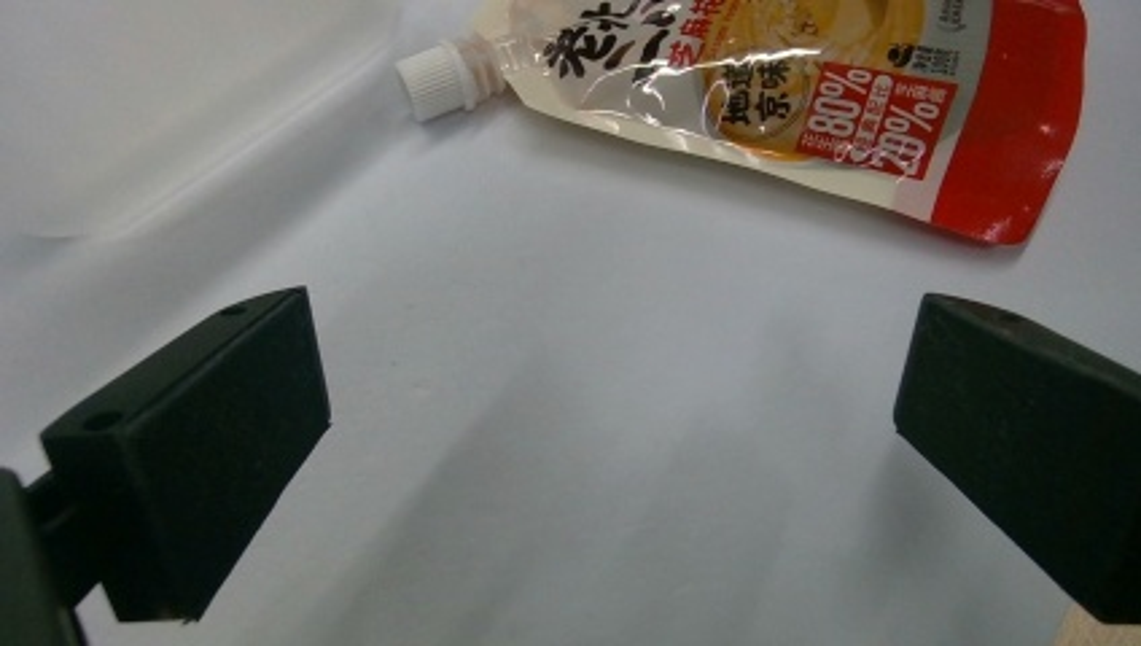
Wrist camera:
[request] What's the white cap near (x=437, y=76)'s width? (Unit: cm) Tell me briefly.
[reply] Approximately 2 centimetres.
[request] What depth would a depth sensor at the camera report for the white cap near (x=437, y=76)? (Unit: cm) Answer in a sentence.
[reply] I'd say 16 centimetres.
